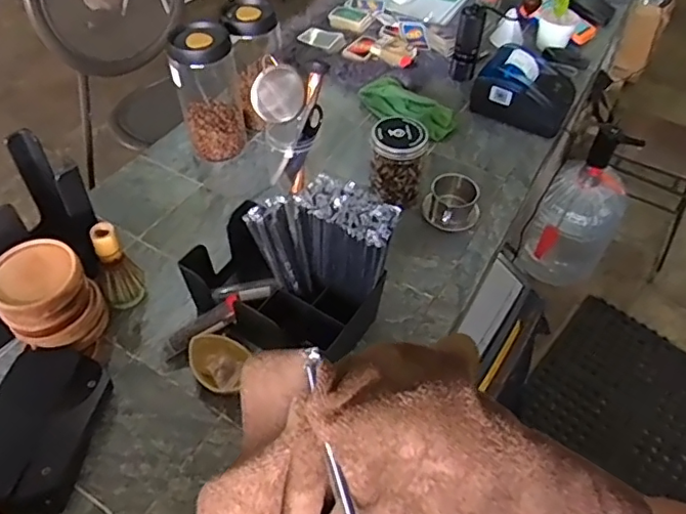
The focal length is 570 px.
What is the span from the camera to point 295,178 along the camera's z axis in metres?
0.94

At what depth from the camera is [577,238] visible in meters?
1.96

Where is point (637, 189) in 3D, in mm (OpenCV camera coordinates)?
(1184, -275, 2263)

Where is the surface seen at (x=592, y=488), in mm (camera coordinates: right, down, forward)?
(156, 143, 373)

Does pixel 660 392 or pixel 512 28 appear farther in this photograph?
pixel 660 392

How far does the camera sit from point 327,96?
3.965ft

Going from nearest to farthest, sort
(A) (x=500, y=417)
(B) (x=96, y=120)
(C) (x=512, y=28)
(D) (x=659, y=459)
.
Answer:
(A) (x=500, y=417), (C) (x=512, y=28), (D) (x=659, y=459), (B) (x=96, y=120)

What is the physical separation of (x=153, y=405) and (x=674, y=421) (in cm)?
173.0

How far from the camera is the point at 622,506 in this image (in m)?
0.38

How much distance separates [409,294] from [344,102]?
0.54 m

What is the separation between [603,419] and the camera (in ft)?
6.08

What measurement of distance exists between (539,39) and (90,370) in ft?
4.08

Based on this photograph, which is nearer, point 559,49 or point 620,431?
point 559,49

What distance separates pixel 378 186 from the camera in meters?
0.94

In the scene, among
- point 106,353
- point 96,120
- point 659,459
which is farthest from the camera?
point 96,120

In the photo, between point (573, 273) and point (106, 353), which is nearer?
point (106, 353)

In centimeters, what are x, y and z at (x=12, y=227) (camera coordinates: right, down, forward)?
(-40.5, -3.8, 69.6)

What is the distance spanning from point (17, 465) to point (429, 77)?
1013 millimetres

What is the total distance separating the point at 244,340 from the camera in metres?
0.79

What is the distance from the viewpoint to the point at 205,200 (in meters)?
0.96

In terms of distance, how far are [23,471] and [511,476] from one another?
55.0 cm

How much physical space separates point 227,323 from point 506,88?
703 millimetres

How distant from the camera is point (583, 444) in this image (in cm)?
181.3
